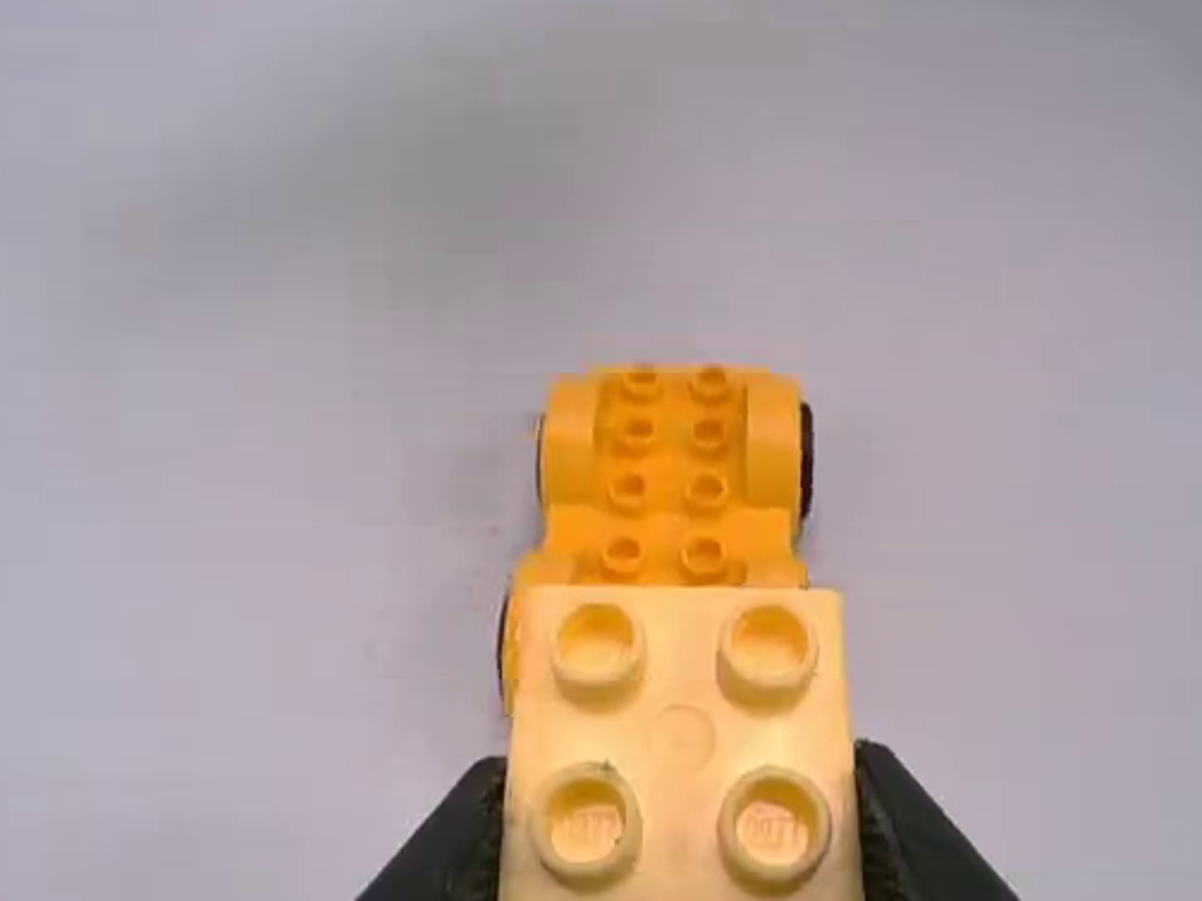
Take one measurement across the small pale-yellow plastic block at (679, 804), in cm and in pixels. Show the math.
Physical span ≈ 3.0 cm
Edge pixels: (507, 804), (854, 804)
Apparent span = 854 − 507 = 347 px
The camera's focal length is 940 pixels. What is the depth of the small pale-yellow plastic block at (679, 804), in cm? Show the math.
Depth = focal length × physical span / apparent span = 940 × 3.0 / 347 = 8.1 cm
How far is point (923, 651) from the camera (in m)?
0.195
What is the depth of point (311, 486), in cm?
22.9
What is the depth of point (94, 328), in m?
0.270
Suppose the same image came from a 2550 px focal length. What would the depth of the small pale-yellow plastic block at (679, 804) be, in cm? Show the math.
Depth = focal length × physical span / apparent span = 2550 × 3.0 / 347 = 22.0 cm
